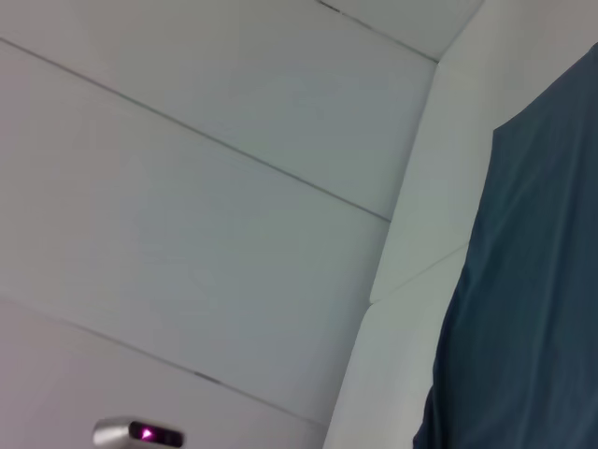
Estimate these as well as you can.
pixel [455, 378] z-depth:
565 mm
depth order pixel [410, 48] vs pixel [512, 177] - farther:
pixel [410, 48]
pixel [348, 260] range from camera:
1063 mm
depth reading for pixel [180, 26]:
1136 mm
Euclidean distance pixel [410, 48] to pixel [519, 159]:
678 mm
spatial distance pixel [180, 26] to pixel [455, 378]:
885 mm
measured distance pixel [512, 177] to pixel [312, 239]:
477 mm
